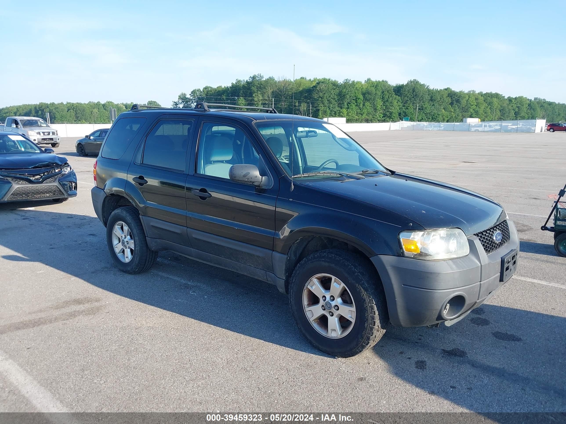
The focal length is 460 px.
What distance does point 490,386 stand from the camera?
10.5 feet

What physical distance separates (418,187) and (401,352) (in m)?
1.48

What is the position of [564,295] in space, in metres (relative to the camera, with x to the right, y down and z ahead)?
(2.96, 0.88, 4.84)

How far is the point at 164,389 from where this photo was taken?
3.18m

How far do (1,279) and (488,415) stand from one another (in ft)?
17.3

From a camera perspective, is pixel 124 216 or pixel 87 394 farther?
pixel 124 216

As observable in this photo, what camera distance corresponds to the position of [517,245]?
13.2ft

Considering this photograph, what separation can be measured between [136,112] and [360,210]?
11.3 ft

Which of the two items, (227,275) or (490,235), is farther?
(227,275)

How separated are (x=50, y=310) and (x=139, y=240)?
1.20 metres

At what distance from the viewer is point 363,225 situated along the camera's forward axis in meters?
3.41

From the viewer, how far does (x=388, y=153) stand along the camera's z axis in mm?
26172

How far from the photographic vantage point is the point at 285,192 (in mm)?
3881

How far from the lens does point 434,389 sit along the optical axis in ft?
10.4

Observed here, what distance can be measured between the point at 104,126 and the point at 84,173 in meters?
36.2

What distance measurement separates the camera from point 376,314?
3.38m

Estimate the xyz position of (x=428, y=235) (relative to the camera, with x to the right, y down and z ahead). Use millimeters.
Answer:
(1037, 168, 3273)

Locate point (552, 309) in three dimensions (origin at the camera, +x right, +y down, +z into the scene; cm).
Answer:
(263, 95, 448)

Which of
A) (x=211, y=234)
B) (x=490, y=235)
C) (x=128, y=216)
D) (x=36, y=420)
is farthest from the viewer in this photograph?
(x=128, y=216)

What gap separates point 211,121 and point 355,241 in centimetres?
213

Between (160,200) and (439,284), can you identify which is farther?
(160,200)

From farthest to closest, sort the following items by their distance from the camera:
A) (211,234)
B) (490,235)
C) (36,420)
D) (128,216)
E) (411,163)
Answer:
(411,163), (128,216), (211,234), (490,235), (36,420)

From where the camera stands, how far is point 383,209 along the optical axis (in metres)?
3.43
